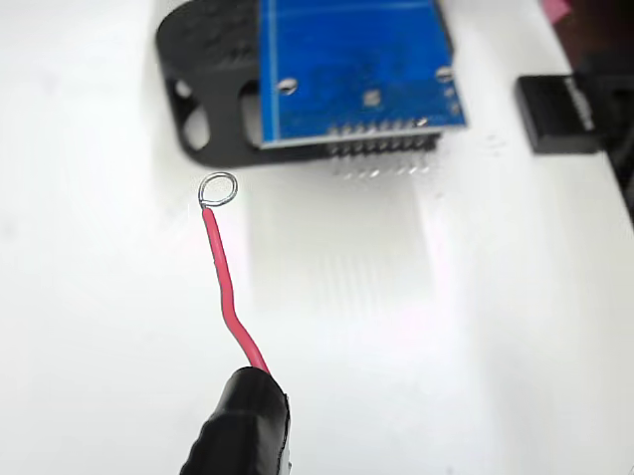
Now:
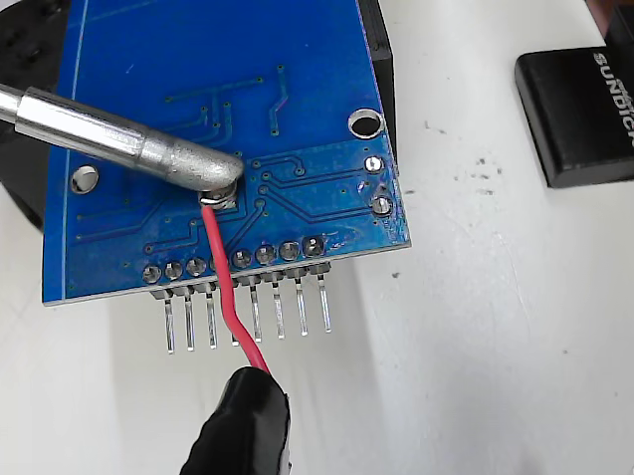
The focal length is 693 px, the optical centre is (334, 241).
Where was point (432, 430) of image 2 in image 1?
[466, 275]
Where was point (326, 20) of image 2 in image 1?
[419, 28]
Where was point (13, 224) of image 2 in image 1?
[171, 149]
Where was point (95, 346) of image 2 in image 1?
[240, 221]
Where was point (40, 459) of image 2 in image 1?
[190, 293]
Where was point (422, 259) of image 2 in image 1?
[457, 183]
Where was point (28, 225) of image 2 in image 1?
[184, 151]
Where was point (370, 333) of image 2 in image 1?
[427, 219]
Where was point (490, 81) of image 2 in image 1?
[498, 92]
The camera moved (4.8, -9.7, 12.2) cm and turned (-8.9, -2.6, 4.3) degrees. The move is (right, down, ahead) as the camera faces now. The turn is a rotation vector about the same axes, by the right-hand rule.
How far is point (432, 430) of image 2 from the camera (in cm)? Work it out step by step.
Match in image 1: (466, 275)
Lens distortion: too large to triangulate
Depth by eye ≈ 19.9 cm
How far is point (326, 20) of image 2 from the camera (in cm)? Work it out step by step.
Match in image 1: (419, 28)
Lens distortion: too large to triangulate
Depth by eye ≈ 17.6 cm
